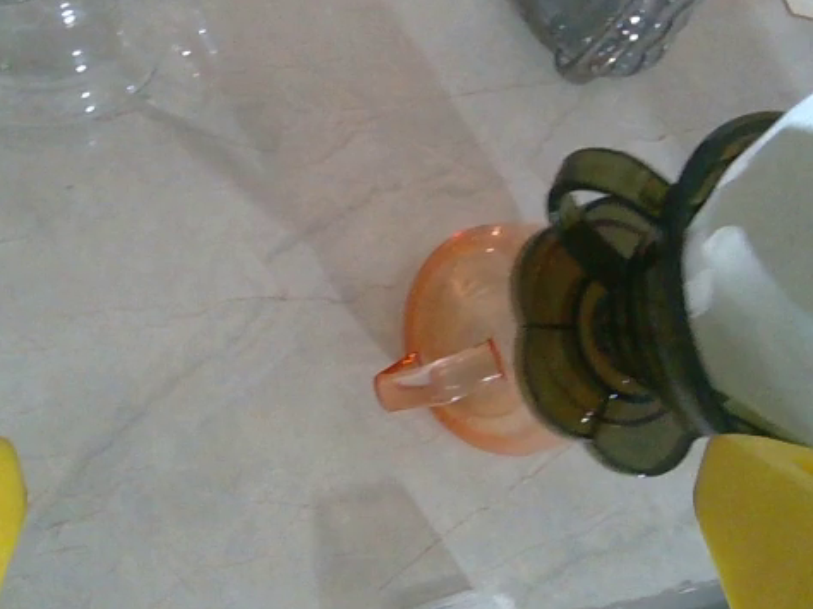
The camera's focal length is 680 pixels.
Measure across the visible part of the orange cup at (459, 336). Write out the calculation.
Actual size ≈ 9.1 cm
Endpoints: (449, 241), (472, 444)
Size in the image = sqrt((472 - 449)^2 + (444 - 241)^2) = 204 px
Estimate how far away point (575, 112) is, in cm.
37.4
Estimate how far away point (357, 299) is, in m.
0.30
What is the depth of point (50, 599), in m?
0.24
